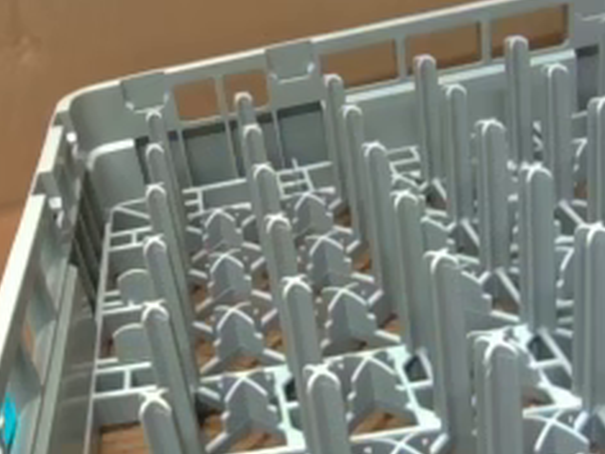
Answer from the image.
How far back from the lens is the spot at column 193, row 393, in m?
0.384m

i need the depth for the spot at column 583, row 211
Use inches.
19.0in

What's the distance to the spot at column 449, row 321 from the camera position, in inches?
13.2in

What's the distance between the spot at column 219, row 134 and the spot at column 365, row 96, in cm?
9.7cm

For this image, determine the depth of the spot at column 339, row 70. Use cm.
55.5cm

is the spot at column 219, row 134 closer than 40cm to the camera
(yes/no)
no

